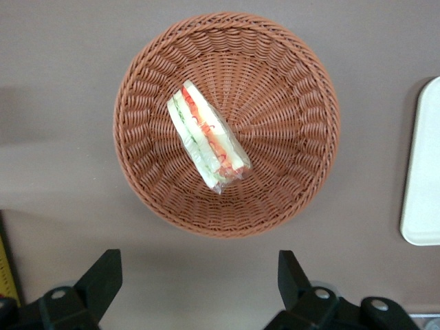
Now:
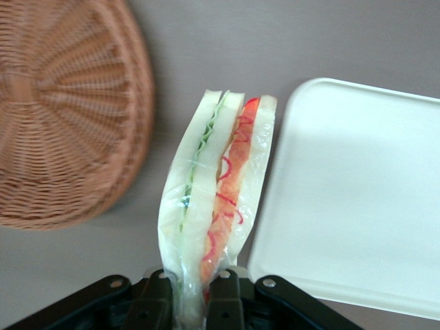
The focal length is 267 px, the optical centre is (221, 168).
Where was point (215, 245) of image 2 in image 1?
moved
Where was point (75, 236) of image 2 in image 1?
[258, 240]
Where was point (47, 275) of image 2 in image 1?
[235, 278]
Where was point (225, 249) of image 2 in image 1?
moved
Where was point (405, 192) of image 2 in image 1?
out of view
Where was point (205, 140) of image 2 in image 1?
out of view
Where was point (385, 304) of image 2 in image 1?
out of view
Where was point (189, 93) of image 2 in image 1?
[340, 110]
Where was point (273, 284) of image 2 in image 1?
on the gripper
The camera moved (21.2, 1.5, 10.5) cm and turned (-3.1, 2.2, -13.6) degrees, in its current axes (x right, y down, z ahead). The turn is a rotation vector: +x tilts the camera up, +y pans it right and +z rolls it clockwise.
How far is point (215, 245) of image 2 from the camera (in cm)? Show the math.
Same point in image 1: it moved, so can't triangulate
Depth ≈ 11.3 cm
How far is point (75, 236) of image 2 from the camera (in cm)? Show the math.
Same point in image 1: (258, 240)
Lens distortion: small
With the camera's turn undone = (258, 240) rotated by (3.1, -2.2, 13.6) degrees = (231, 230)
Parallax in x = 231 - 75 = 156 px
Pixels from centre = 231 - 221 = 10 px
Depth = (focal length · move right - pixels from centre · move ahead) / parallax = (267 · 21.2 - 10 · 10.5) / 156 = (5660.4 - 105) / 156 = 5555.4 / 156 = 35.6 cm
